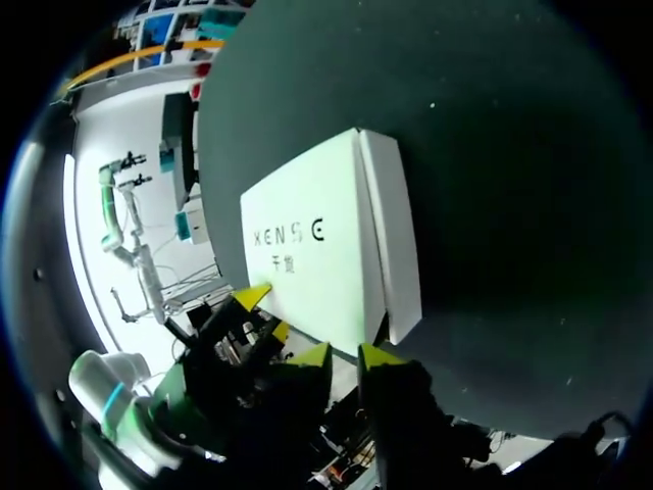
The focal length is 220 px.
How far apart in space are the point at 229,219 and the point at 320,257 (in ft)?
1.22

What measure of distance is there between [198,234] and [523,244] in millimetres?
2902

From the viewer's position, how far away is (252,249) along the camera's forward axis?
0.24 m

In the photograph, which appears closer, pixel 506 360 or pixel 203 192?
pixel 506 360

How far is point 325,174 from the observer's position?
12.6 cm

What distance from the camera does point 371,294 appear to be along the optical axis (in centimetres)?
12.5

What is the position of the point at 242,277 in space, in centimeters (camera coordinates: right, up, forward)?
(-23.4, -3.7, 46.9)

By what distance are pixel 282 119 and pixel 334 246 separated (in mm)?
184

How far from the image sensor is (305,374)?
71mm

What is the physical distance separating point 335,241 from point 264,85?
263 mm

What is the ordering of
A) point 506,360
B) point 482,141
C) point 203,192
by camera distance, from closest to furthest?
point 482,141 → point 506,360 → point 203,192

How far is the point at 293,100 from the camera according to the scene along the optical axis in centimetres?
18.3

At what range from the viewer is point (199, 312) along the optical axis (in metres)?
1.60

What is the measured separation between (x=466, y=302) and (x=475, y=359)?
0.06 metres

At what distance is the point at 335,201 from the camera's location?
0.12 m

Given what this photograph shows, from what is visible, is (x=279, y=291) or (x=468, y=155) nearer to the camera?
(x=468, y=155)

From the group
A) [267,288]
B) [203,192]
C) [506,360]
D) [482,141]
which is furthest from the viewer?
[203,192]

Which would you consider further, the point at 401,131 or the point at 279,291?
the point at 279,291

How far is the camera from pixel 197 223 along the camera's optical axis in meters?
2.22

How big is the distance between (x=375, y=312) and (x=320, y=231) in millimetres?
64

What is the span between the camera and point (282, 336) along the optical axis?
0.705 feet

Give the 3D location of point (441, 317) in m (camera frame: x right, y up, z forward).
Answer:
(0.079, -0.045, 0.152)

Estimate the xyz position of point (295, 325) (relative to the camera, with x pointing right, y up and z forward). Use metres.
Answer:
(-0.043, -0.060, 0.192)
